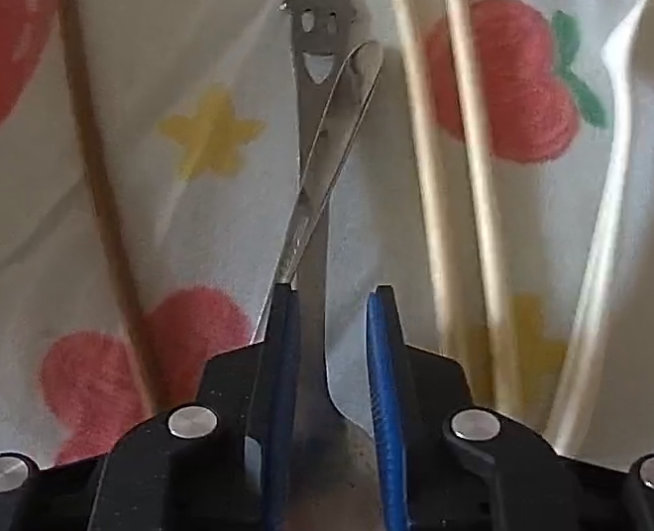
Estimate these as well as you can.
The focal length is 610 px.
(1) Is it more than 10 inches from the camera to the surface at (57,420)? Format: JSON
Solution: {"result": false}
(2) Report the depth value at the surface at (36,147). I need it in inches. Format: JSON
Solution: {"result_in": 6.0}
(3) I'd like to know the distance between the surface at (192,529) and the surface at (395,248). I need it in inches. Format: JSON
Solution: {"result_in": 3.5}
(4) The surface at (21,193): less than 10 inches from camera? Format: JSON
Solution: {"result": true}
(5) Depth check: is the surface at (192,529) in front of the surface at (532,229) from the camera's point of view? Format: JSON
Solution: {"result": true}
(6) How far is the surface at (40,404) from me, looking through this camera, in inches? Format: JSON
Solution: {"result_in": 5.5}
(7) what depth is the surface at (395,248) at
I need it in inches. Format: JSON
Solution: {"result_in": 5.7}
